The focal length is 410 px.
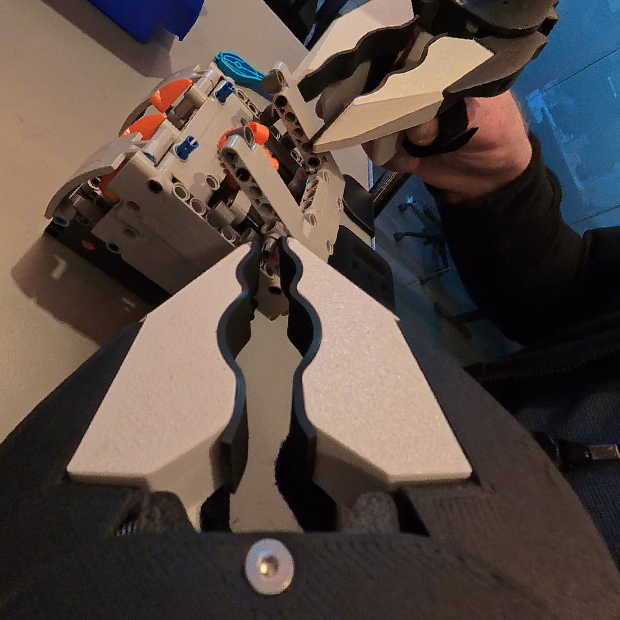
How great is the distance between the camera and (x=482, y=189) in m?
0.315

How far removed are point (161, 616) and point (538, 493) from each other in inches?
2.16

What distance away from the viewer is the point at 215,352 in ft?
0.279

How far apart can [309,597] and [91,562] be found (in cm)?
2.7

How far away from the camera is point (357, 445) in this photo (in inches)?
2.75

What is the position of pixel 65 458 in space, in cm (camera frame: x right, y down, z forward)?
(-4.0, 2.4, 6.4)

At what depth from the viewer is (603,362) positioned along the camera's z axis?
331mm

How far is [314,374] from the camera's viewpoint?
3.23 inches

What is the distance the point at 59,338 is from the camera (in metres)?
0.185

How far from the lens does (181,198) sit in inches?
5.64

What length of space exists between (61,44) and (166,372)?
26.5cm

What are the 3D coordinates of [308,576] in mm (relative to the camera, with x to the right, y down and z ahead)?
(-1, 32, 51)

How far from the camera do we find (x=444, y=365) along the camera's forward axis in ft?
0.286

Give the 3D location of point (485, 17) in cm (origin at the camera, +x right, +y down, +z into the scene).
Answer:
(8.6, -14.7, 20.3)

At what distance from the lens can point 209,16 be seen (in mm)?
361

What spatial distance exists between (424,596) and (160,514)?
0.116 feet
